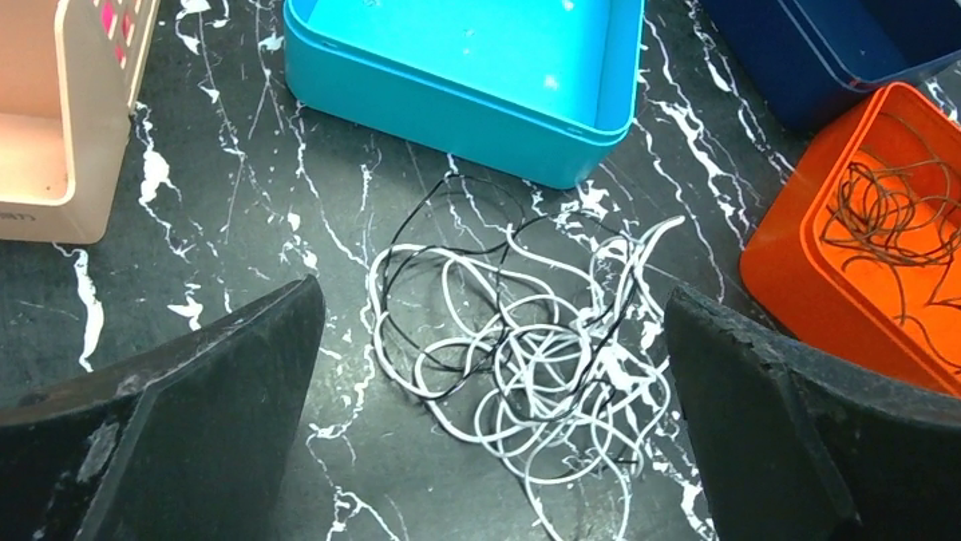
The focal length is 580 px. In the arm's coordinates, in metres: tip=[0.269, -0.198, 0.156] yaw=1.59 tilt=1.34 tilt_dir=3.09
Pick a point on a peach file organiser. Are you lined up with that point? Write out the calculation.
Peach file organiser: pixel (42, 64)
Spot straight below the gripper: (402, 385)
Offset right in the picture ≈ -0.164 m
Offset up in the picture ≈ 0.111 m
Picture right, in the arm's axes = (cos(yaw), sin(yaw)) = (cos(1.59), sin(1.59)) = (-0.019, 1.000)
Picture up, in the arm's axes = (-sin(yaw), cos(yaw)) = (-1.000, -0.019)
Move = offset right * picture right + offset up * picture up = -0.164 * (-0.019, 1.000) + 0.111 * (-1.000, -0.019) = (-0.108, -0.166) m
Goal = tip + move = (0.269, -0.198) + (-0.108, -0.166) = (0.161, -0.364) m
Distance to move = sqrt((-0.108)^2 + (-0.166)^2) = 0.198 m
Lined up (within 0.02 m)? 0.198 >= 0.02, so no
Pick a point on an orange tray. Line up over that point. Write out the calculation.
Orange tray: pixel (833, 303)
Spot straight below the gripper: (402, 385)
Offset right in the picture ≈ 0.226 m
Offset up in the picture ≈ 0.052 m
Picture right, in the arm's axes = (cos(yaw), sin(yaw)) = (cos(1.59), sin(1.59)) = (-0.019, 1.000)
Picture up, in the arm's axes = (-sin(yaw), cos(yaw)) = (-1.000, -0.019)
Move = offset right * picture right + offset up * picture up = 0.226 * (-0.019, 1.000) + 0.052 * (-1.000, -0.019) = (-0.056, 0.225) m
Goal = tip + move = (0.269, -0.198) + (-0.056, 0.225) = (0.213, 0.027) m
Distance to move = sqrt((-0.056)^2 + 0.225^2) = 0.232 m
Lined up to begin with (within 0.02 m)? 0.232 >= 0.02, so no
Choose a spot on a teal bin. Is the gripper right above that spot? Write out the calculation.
Teal bin: pixel (463, 4)
Spot straight below the gripper: (402, 385)
Offset right in the picture ≈ 0.021 m
Offset up in the picture ≈ 0.244 m
Picture right, in the arm's axes = (cos(yaw), sin(yaw)) = (cos(1.59), sin(1.59)) = (-0.019, 1.000)
Picture up, in the arm's axes = (-sin(yaw), cos(yaw)) = (-1.000, -0.019)
Move = offset right * picture right + offset up * picture up = 0.021 * (-0.019, 1.000) + 0.244 * (-1.000, -0.019) = (-0.244, 0.016) m
Goal = tip + move = (0.269, -0.198) + (-0.244, 0.016) = (0.025, -0.182) m
Distance to move = sqrt((-0.244)^2 + 0.016^2) = 0.245 m
Lined up (within 0.02 m)? 0.245 >= 0.02, so no
